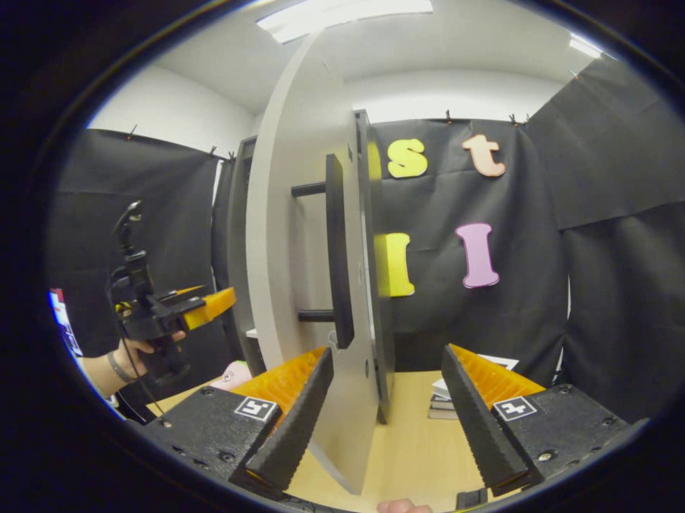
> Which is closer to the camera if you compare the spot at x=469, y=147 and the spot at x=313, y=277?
The spot at x=313, y=277.
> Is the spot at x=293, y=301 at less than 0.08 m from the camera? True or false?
False.
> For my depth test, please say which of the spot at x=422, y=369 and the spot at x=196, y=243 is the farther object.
The spot at x=196, y=243.
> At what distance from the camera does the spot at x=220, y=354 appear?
Roughly 1.097 m.
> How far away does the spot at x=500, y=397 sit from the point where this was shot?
Roughly 0.058 m.
